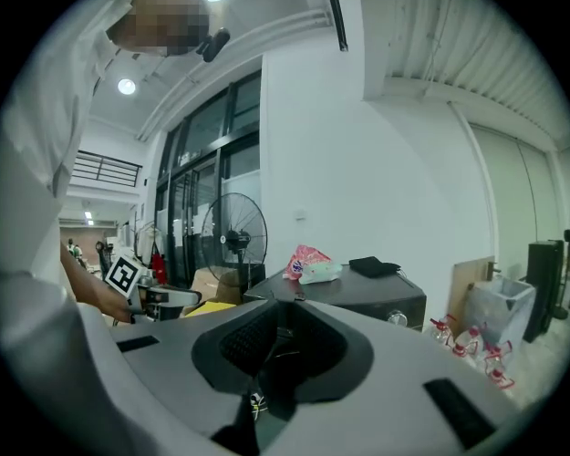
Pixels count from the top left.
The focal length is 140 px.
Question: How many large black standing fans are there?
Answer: One

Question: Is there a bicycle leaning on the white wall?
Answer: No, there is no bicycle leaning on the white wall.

Question: How far away does the spot at x=394, y=316 sit from the point where this was shot in mm? Tell me briefly.
Answer: Somewhere near 262 millimetres.

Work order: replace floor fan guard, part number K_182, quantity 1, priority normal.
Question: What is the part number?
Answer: K_182

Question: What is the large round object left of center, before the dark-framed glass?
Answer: A black fan

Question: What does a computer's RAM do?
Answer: RAM temporarily holds the data and programs a computer is actively using.

